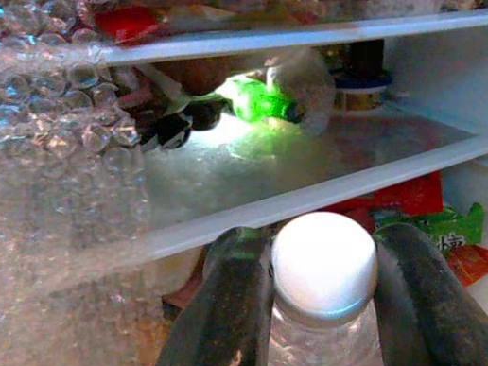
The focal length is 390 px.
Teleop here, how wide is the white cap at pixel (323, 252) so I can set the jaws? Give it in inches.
Roughly 0.9 inches.

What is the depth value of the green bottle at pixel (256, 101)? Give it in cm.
Roughly 58.4 centimetres.

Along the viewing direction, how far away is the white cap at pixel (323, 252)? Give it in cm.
Roughly 9.0 centimetres.

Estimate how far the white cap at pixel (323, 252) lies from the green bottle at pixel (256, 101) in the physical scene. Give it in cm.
Roughly 53.5 centimetres.

